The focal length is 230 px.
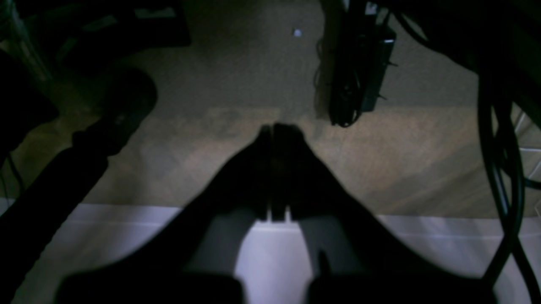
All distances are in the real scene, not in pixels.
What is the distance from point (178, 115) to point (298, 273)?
73.4 centimetres

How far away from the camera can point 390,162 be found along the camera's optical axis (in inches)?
31.13

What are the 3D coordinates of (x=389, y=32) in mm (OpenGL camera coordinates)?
(233, 249, -464)

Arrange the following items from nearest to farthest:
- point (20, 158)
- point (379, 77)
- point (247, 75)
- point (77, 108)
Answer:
point (379, 77) → point (247, 75) → point (77, 108) → point (20, 158)

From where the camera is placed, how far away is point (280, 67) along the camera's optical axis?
594 millimetres

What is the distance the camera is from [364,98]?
1.873 ft

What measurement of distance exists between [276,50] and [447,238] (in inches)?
40.18

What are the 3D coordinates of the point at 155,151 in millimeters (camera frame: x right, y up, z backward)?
(-433, 10, -828)

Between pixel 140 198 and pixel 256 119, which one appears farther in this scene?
pixel 140 198

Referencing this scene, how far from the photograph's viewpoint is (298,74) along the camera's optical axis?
0.603 meters

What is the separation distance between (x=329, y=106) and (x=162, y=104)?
0.495 m

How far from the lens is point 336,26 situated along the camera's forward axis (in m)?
0.518

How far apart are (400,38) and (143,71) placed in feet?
2.153

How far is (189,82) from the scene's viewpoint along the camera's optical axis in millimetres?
638

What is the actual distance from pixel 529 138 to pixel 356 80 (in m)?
0.630

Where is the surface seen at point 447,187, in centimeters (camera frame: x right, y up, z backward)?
(65.1, -12.4, -86.0)

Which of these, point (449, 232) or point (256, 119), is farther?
point (449, 232)

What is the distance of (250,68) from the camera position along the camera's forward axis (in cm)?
60.0

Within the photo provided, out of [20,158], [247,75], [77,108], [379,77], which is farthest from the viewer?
[20,158]

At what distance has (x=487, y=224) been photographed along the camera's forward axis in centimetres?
98.6

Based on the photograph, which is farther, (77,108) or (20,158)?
(20,158)

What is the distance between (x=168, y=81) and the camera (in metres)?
0.640

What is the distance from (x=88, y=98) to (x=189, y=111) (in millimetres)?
301
